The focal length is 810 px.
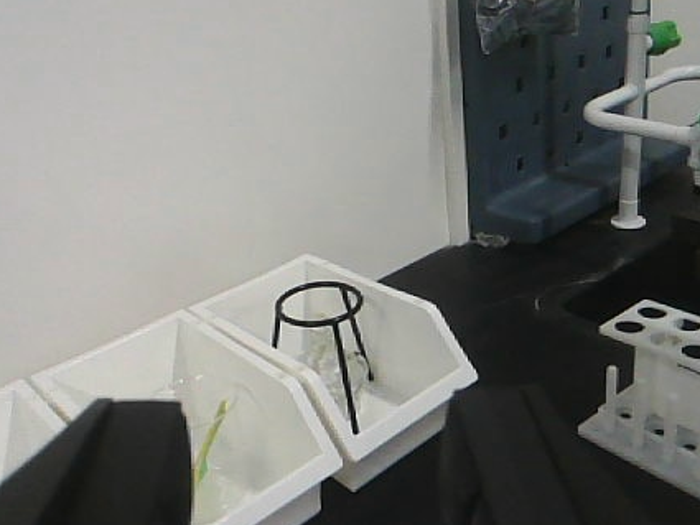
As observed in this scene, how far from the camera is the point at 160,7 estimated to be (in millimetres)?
755

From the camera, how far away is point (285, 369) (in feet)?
2.225

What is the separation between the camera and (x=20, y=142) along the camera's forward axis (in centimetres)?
70.2

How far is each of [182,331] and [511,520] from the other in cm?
71.2

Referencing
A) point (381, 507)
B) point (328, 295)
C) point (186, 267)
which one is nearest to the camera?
point (381, 507)

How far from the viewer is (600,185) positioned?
45.12 inches

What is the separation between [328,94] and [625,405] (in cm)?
45.5

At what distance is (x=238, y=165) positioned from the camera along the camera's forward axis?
86.2 centimetres

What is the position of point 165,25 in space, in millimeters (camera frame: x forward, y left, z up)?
(763, 175, 225)

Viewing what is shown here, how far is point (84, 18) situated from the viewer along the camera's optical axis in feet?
2.328

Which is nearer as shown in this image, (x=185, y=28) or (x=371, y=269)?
(x=185, y=28)

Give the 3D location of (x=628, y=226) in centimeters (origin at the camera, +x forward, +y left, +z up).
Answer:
(112.4, -37.8, 4.9)

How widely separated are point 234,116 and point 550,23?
1.420 feet

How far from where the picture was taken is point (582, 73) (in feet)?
3.907

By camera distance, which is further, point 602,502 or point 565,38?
point 565,38

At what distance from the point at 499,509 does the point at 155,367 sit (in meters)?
0.718

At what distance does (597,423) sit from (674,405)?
88mm

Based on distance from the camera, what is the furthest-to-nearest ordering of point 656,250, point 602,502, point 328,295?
point 656,250 → point 328,295 → point 602,502

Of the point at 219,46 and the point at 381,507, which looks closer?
the point at 381,507

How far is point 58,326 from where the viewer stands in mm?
775

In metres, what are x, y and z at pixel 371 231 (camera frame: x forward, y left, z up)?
(1.029, -0.028, 0.039)

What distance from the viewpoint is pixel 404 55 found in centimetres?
98.4

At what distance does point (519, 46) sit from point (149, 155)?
1.783 feet
